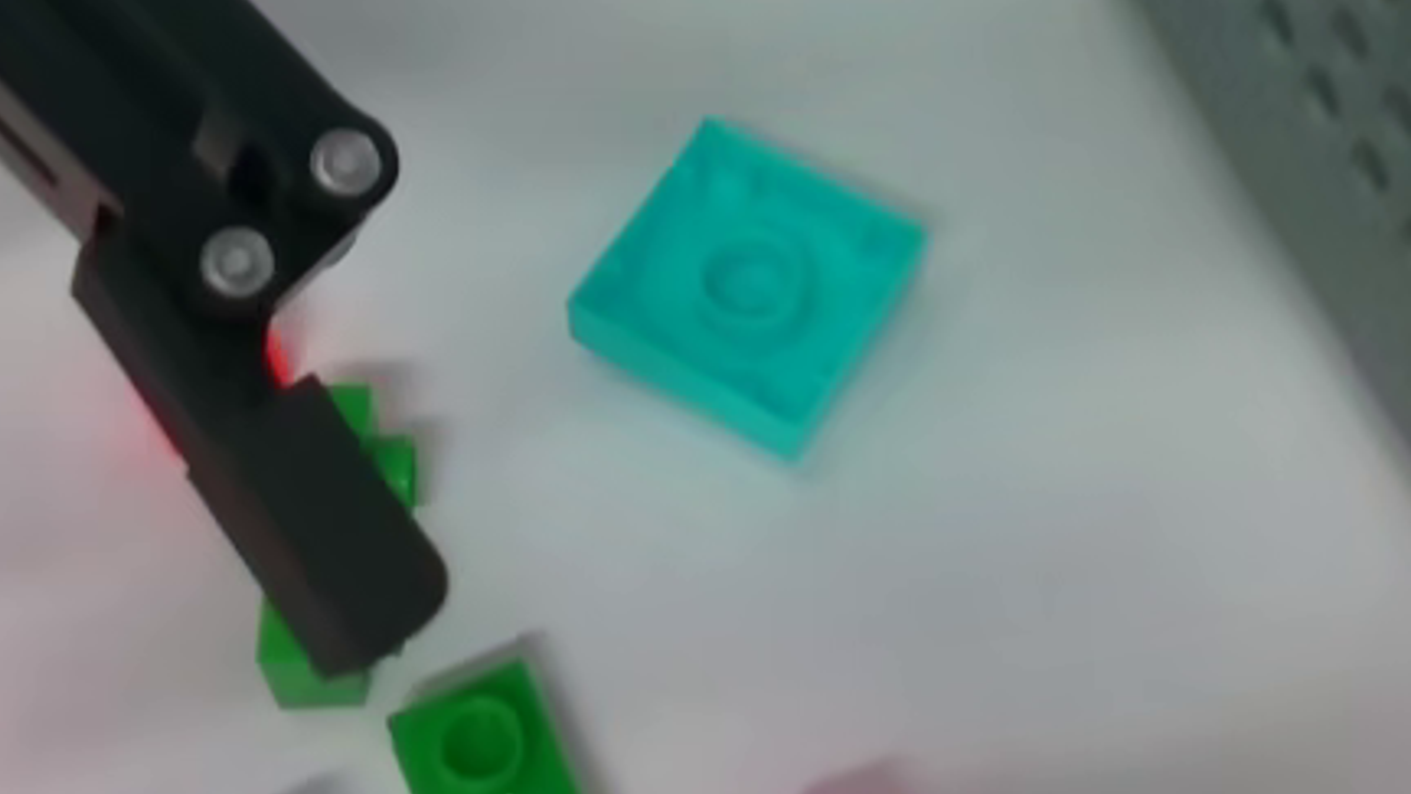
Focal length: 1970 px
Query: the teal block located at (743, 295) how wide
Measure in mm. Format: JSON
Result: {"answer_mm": 32}
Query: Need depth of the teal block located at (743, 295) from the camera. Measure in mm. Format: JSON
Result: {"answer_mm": 235}
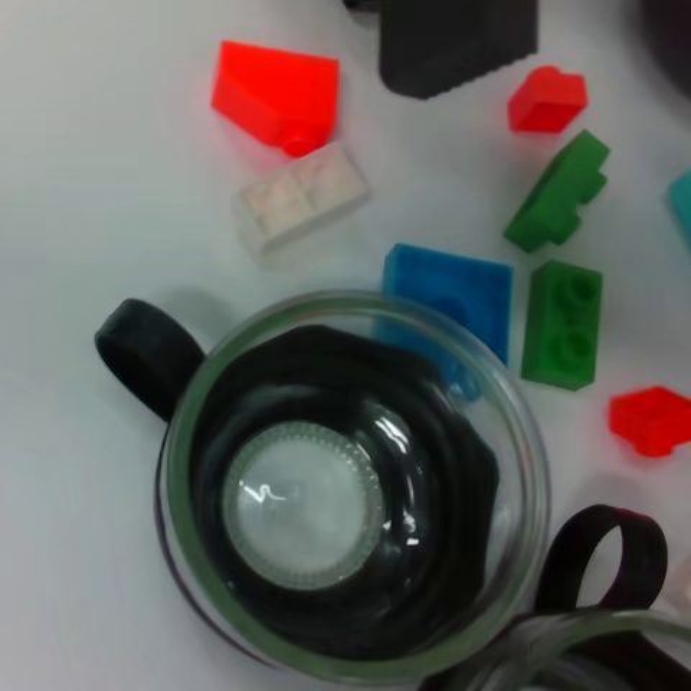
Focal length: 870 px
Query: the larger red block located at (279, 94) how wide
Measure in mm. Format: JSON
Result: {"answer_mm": 32}
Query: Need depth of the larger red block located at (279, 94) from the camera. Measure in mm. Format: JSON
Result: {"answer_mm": 225}
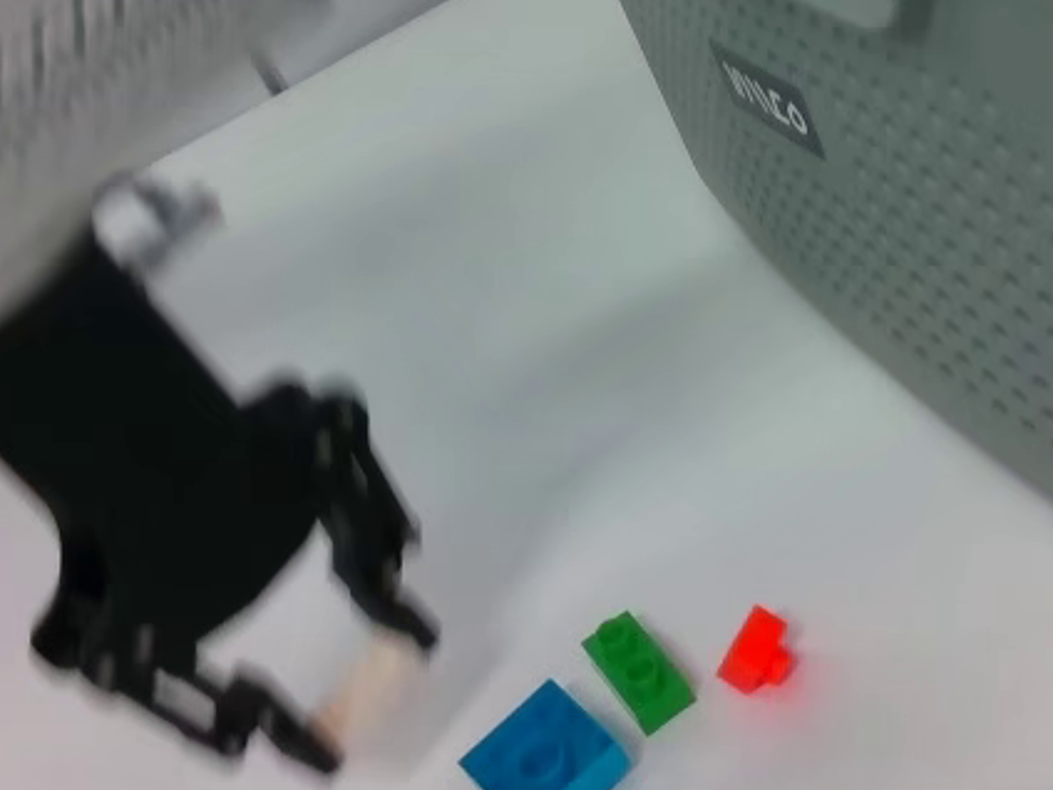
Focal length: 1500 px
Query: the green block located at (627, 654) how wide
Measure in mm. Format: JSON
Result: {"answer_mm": 15}
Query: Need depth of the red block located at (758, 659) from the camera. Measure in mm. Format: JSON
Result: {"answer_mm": 372}
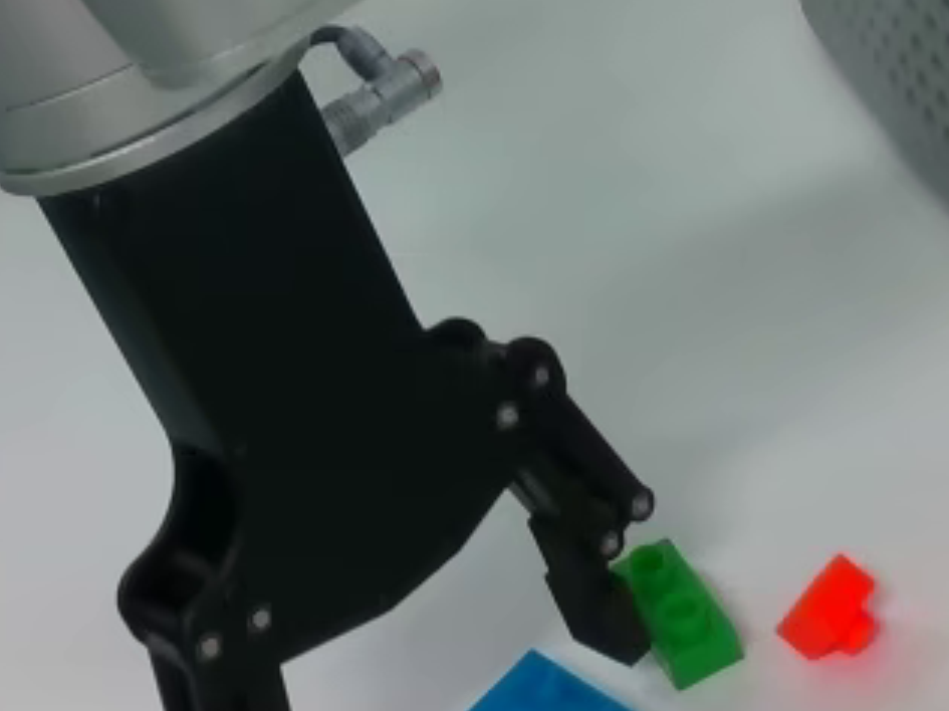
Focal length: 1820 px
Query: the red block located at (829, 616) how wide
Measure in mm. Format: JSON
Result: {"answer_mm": 20}
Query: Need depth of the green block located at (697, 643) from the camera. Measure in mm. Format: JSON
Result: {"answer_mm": 371}
